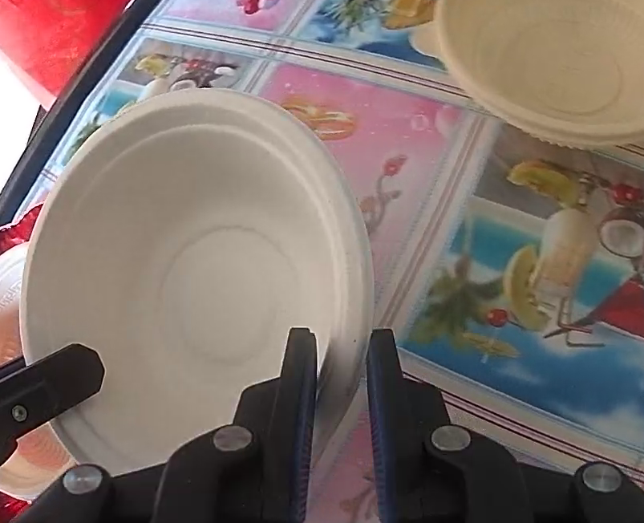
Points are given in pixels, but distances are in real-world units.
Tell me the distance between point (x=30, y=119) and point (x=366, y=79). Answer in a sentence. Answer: A straight line from point (x=30, y=119) to point (x=366, y=79) would be 181.2 centimeters long.
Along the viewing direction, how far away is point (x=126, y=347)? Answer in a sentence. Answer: The distance between the lens and point (x=126, y=347) is 17.7 centimeters.
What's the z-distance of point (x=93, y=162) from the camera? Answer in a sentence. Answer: The range from the camera to point (x=93, y=162) is 16.1 centimeters.
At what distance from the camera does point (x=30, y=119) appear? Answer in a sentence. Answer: From the viewpoint of this photo, point (x=30, y=119) is 160.7 centimeters away.
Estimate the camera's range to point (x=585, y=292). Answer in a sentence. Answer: From the lens, point (x=585, y=292) is about 19.9 centimeters away.
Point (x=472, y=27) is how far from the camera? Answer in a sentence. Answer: Point (x=472, y=27) is at a depth of 22.8 centimeters.
